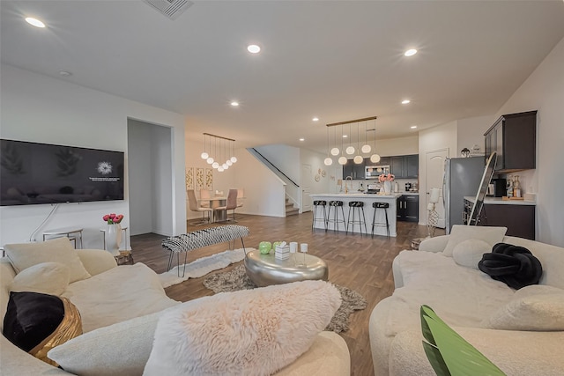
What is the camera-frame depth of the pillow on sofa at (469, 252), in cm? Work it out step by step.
Edge pixels: (479, 239), (460, 265)
Real size parallel to the image plane ~ 30.3 cm
Size in the image = sqrt((479 - 460)**2 + (265 - 239)**2) = 32 px
Focal length ~ 230 px
Depth = focal length * real size / size in the image = 230 * 30.3 / 32 = 217.8 cm
